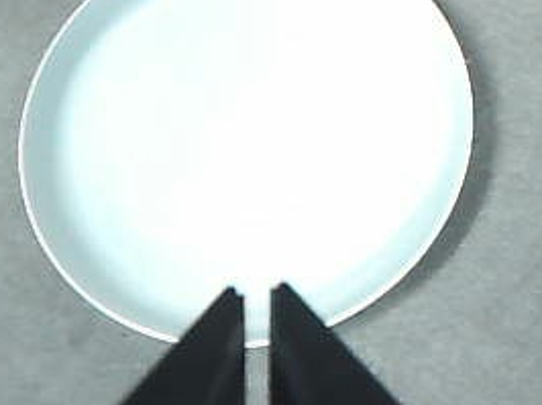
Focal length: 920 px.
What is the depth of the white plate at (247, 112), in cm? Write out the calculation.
Real span ≈ 18.6 cm
Edge pixels: (24, 199), (466, 70)
Span in pixels = √((466 - 24)² + (199 - 70)²) = 460 px
Distance from the camera = focal length · real span / span in pixels = 920 · 18.6 / 460 = 37.2 cm
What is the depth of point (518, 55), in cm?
38.2
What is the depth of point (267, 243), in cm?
36.2
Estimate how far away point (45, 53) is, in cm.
40.2
